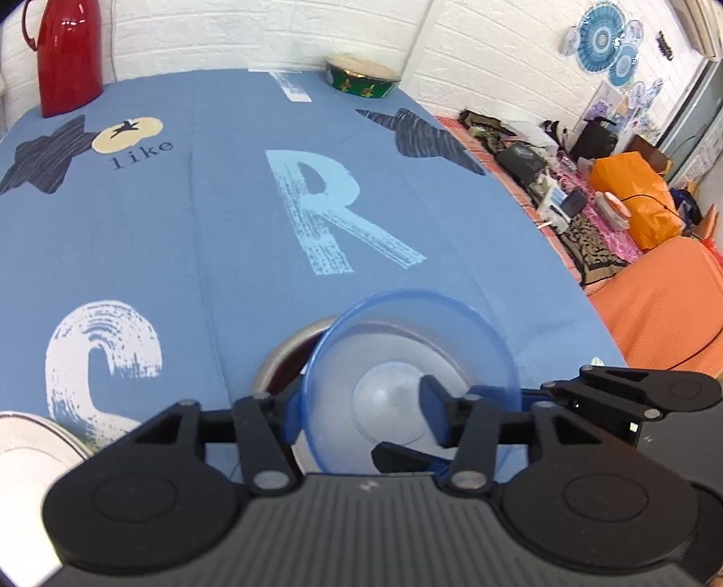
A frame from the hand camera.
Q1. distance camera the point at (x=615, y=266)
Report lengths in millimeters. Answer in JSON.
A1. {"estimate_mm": 695}

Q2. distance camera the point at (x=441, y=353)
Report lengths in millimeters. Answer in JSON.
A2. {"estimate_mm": 170}

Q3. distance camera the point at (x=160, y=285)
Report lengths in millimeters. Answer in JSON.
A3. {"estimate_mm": 223}

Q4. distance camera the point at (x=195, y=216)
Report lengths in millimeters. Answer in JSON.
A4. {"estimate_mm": 272}

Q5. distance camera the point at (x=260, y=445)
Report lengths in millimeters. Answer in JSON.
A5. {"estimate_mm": 72}

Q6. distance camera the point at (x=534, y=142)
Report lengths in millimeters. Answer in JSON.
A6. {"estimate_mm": 843}

